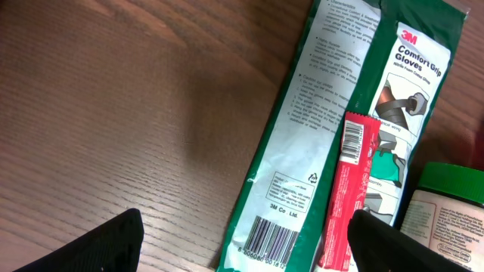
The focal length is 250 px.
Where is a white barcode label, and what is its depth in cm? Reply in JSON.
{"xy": [353, 128], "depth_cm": 19.5}
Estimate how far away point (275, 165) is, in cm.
19.4
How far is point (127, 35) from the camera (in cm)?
18.7
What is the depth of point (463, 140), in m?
0.23
